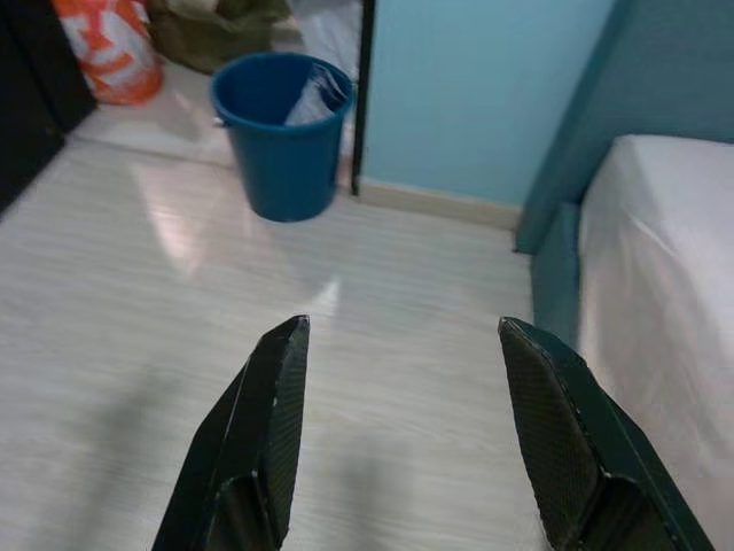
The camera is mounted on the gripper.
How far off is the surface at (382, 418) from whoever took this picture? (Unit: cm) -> The camera is 83.8 centimeters from the surface at (382, 418).
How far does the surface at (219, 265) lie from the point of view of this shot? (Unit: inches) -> Looks like 40.2 inches.
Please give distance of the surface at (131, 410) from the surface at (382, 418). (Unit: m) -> Close to 0.443 meters.
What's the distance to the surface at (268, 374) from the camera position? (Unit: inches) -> Roughly 3.3 inches.
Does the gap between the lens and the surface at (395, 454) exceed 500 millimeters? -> yes
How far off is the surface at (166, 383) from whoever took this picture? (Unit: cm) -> Close to 84.5 centimeters.
